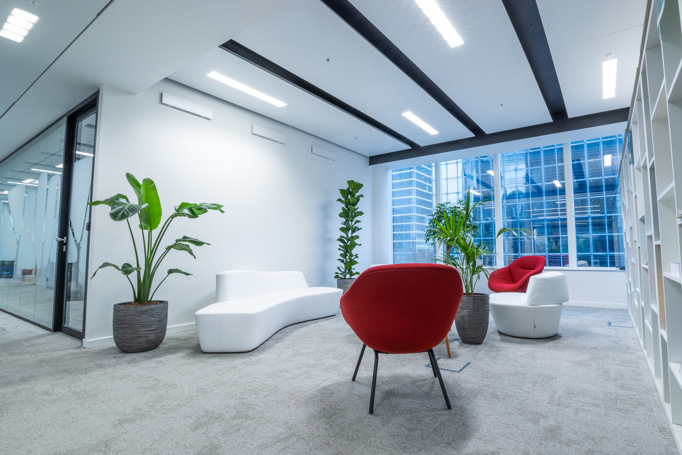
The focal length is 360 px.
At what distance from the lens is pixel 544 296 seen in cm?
382

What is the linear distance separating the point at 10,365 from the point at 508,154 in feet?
26.3

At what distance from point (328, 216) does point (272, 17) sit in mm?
3986

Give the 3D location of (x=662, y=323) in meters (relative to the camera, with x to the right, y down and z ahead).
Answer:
(1.86, 0.56, 2.09)

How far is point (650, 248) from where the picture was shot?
7.77 feet

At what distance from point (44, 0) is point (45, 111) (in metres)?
2.55

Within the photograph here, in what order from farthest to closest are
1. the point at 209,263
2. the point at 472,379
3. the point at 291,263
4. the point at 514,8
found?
the point at 291,263, the point at 209,263, the point at 514,8, the point at 472,379

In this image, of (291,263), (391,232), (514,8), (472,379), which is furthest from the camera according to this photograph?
(391,232)

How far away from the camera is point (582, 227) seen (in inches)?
261

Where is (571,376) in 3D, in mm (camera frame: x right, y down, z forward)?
(1731, 1121, 2709)

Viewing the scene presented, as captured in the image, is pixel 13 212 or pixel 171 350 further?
pixel 13 212

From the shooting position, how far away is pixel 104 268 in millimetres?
3844

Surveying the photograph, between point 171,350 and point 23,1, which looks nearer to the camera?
point 23,1

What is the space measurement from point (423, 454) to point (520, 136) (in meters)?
6.05

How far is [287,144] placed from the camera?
607 cm

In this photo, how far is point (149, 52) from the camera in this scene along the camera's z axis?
10.9ft

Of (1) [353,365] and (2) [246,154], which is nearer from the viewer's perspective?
(1) [353,365]

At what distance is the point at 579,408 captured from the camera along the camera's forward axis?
2.15 m

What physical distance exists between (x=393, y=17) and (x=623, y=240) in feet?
18.3

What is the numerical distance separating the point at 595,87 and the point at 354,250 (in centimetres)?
480

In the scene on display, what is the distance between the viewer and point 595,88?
4.79 metres

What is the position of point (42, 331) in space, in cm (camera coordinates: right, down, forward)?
(-361, 125, 436)

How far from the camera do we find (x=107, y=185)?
389 centimetres
